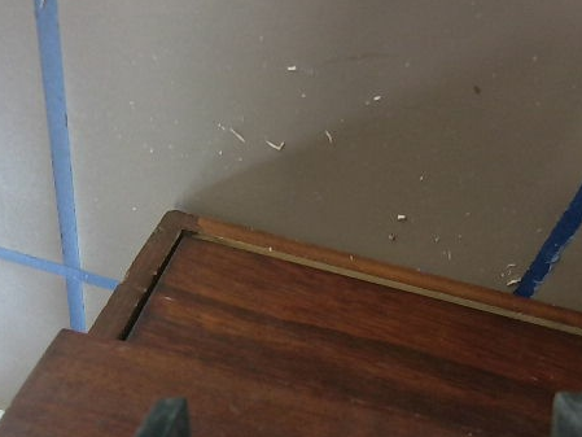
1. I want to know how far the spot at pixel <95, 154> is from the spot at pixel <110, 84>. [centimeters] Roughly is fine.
4 cm
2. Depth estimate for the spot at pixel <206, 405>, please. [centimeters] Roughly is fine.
23 cm
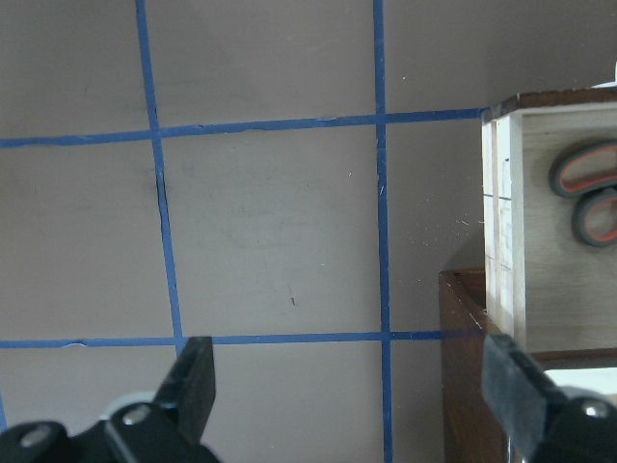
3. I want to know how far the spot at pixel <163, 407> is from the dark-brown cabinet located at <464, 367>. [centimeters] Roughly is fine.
35 cm
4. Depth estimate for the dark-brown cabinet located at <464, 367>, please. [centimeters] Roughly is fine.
40 cm
